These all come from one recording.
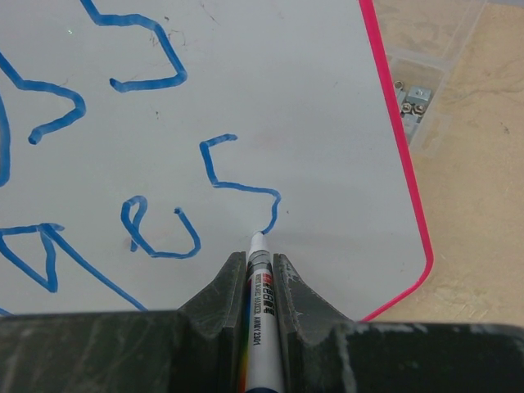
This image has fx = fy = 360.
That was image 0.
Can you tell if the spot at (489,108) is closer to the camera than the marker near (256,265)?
Nope
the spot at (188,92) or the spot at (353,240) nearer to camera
the spot at (188,92)
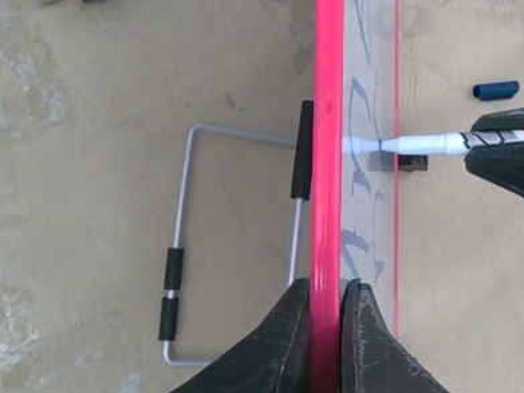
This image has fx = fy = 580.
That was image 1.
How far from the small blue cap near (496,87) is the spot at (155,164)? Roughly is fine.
Best guess: 0.28 m.
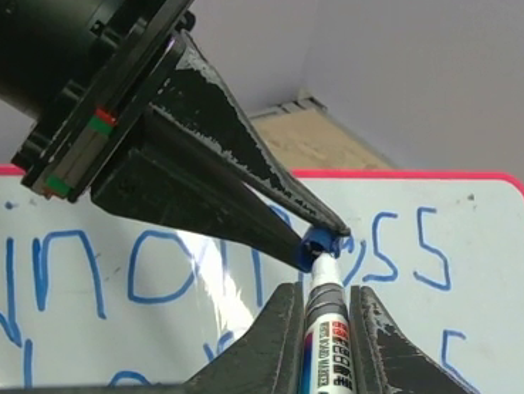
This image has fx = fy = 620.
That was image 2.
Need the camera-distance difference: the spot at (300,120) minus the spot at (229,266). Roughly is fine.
Looks like 0.47 m.
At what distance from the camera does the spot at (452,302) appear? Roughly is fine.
Around 0.40 m.
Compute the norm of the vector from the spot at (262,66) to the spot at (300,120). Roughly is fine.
Best guess: 0.10 m.
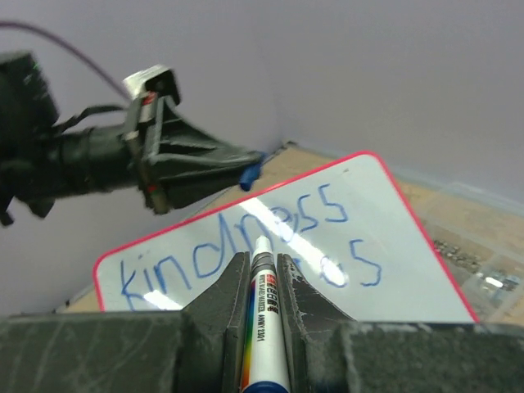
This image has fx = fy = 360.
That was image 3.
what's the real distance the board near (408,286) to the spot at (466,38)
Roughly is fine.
Looks like 0.37 m.
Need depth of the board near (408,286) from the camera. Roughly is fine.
The camera is 0.43 m from the board near (408,286).
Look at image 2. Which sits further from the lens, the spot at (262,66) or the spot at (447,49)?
The spot at (262,66) lies farther out.
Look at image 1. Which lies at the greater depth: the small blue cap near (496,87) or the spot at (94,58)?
The small blue cap near (496,87), by depth.
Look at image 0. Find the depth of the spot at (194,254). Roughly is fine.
It's roughly 0.18 m from the lens.
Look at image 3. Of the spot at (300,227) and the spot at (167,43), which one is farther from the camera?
The spot at (167,43) is deeper.
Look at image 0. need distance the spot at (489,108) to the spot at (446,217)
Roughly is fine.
Somewhere around 0.11 m.
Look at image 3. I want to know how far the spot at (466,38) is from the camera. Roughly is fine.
Roughly 0.51 m.
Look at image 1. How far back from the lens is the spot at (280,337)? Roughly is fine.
I'd estimate 0.10 m.
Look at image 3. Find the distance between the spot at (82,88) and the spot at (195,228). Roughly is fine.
Straight line: 0.39 m.
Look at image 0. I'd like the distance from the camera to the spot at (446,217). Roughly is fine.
That's 0.29 m.
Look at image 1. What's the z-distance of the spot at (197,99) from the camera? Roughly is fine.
0.39 m.
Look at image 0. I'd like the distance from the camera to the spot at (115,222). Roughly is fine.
The camera is 0.16 m from the spot at (115,222).
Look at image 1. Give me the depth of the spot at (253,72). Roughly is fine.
Its depth is about 0.40 m.
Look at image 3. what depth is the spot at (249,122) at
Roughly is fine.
Depth: 0.93 m.
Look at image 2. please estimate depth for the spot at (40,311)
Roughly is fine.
I'd say 0.34 m.
